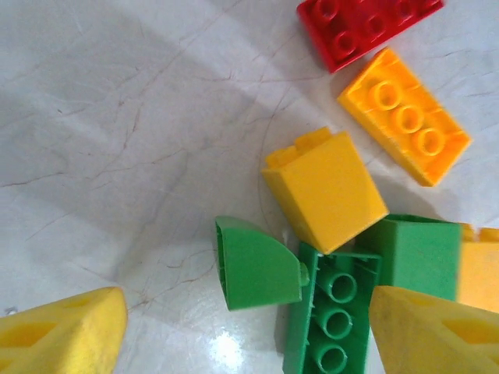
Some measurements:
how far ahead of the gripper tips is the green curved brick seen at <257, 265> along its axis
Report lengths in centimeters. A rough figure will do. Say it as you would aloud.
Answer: Two centimetres.
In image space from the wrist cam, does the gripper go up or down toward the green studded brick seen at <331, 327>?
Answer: Down.
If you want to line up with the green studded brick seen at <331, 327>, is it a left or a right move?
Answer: Right.
